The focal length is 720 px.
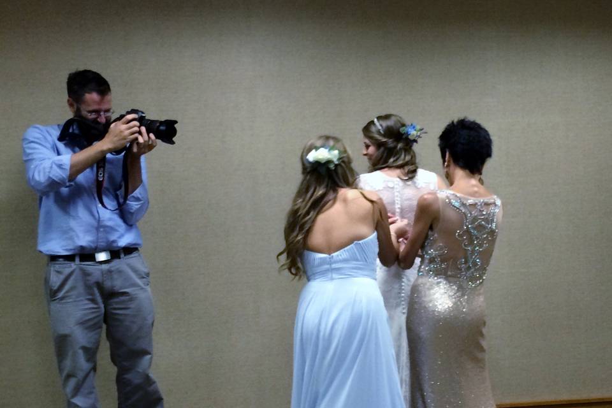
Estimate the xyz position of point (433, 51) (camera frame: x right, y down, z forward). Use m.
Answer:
(0.75, -0.90, 4.24)

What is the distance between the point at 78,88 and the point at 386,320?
164 cm

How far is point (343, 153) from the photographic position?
9.31 feet

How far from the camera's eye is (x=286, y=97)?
402 cm

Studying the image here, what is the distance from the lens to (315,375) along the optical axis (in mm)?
2773

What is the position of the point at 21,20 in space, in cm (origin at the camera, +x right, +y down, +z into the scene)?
(-143, -93, 363)

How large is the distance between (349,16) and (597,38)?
1611mm

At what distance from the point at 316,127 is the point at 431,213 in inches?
53.6

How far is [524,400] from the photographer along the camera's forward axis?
14.3ft

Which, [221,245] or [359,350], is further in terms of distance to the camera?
[221,245]

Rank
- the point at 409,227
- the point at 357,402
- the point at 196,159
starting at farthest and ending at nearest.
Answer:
the point at 196,159, the point at 409,227, the point at 357,402

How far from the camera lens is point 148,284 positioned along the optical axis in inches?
129

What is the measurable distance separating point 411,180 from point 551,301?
65.1 inches

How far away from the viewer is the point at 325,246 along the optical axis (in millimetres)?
2801

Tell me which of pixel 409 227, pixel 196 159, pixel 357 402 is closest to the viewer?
pixel 357 402

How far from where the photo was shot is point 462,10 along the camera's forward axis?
4.28 metres

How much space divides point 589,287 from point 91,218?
3037 mm

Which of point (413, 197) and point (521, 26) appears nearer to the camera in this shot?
point (413, 197)

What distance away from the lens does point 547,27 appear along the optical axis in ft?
14.5

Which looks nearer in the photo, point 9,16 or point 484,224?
point 484,224

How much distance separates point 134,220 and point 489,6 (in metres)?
2.51

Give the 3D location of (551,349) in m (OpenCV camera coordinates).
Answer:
(1.51, 0.89, 4.40)

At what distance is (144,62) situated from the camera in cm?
380
